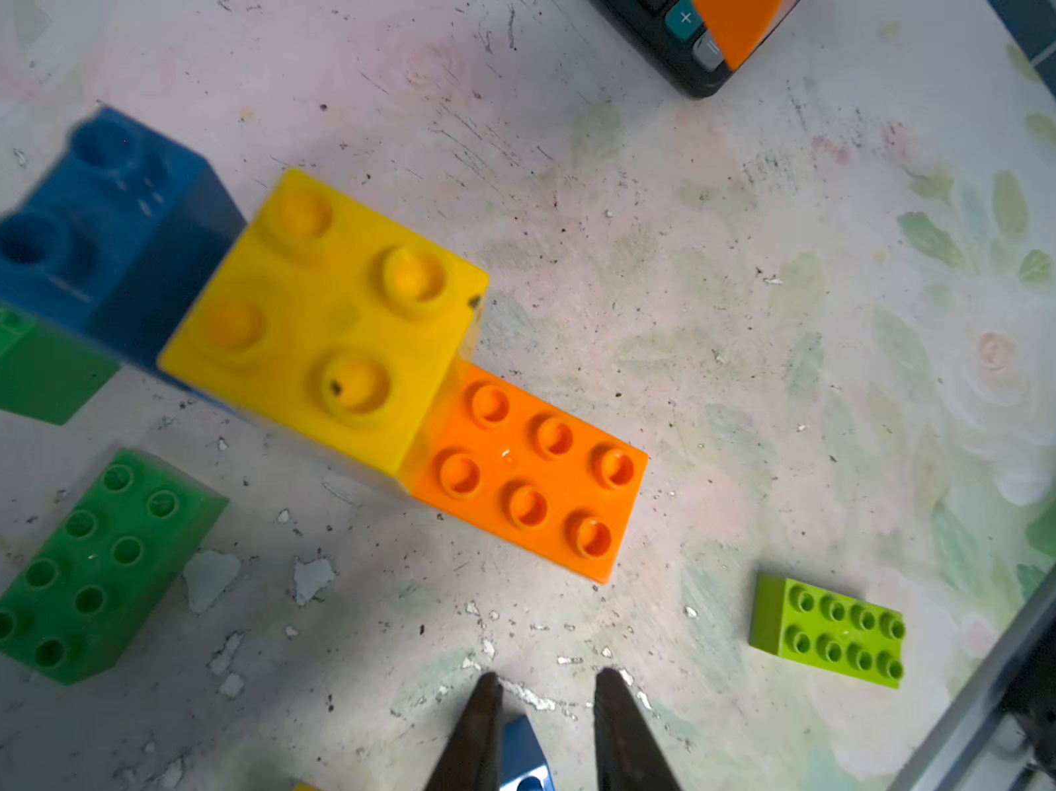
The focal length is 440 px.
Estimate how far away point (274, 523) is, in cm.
17.2
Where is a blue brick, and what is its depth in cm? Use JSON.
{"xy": [102, 257], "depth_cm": 6.2}
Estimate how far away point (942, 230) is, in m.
0.285
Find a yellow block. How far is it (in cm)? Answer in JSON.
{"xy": [327, 326], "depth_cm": 6.1}
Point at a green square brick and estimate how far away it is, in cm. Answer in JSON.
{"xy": [67, 618], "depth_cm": 13.6}
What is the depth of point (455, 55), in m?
0.228
